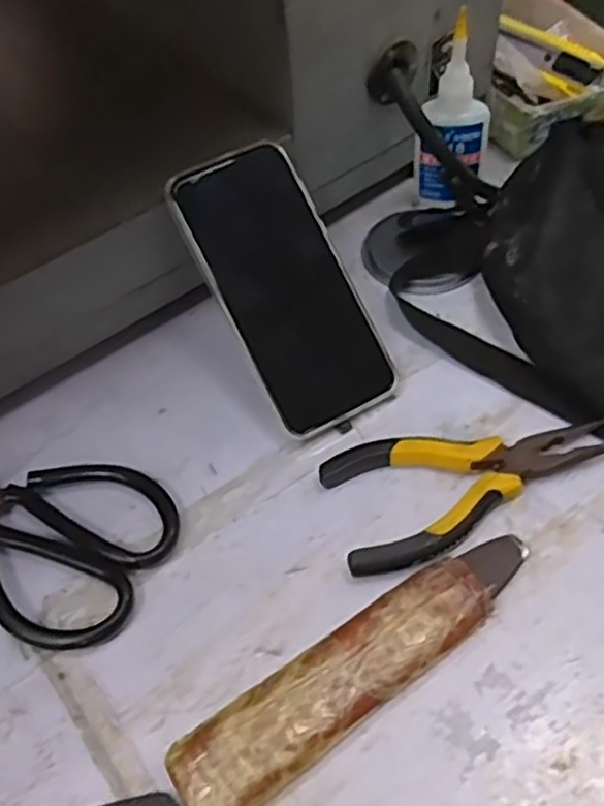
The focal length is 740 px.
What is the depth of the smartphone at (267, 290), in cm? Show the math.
Edges: (219, 156), (350, 419)
Actual span across the view ≈ 16.9 cm
Span in pixels = √((350 - 219)² + (419 - 156)²) = 294 px
Depth = focal length · actual span / span in pixels = 740 · 16.9 / 294 = 42.5 cm
